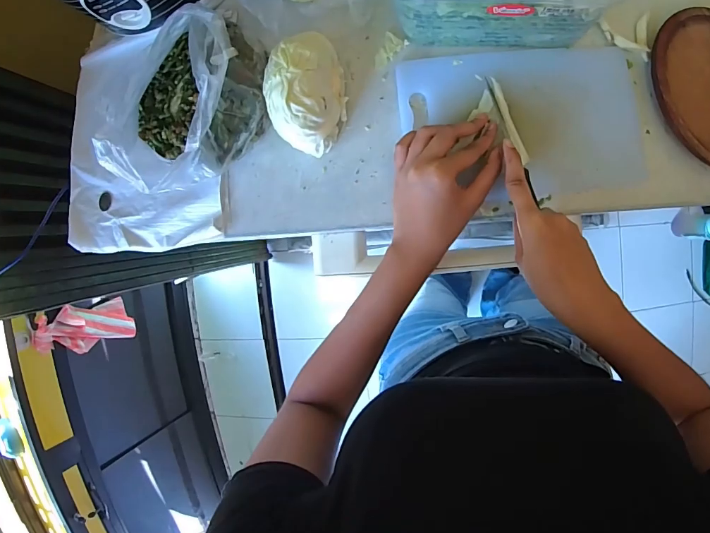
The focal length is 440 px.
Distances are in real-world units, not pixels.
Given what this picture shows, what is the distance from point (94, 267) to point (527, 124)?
0.70 meters

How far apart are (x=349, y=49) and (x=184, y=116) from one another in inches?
6.95

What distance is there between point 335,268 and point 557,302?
223mm

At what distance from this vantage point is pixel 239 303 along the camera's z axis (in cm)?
144.7

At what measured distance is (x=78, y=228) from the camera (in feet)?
1.55

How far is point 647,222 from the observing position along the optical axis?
119.1 centimetres

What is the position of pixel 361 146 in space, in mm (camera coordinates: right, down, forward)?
(4, -115, 411)

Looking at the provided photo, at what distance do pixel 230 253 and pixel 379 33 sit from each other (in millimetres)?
786

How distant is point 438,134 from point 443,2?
0.12 m

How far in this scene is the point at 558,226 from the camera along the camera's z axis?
0.31 m

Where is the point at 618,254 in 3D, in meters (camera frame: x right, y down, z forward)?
(0.840, -0.025, 1.209)

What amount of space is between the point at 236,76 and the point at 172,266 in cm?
55.6

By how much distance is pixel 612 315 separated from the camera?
296 millimetres

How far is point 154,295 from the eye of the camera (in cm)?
140.4

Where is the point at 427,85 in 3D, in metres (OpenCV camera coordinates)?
(0.065, -0.174, 0.389)

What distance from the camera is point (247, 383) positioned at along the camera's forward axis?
1460 mm

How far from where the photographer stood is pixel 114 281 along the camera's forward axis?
722 mm

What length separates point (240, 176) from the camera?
436mm
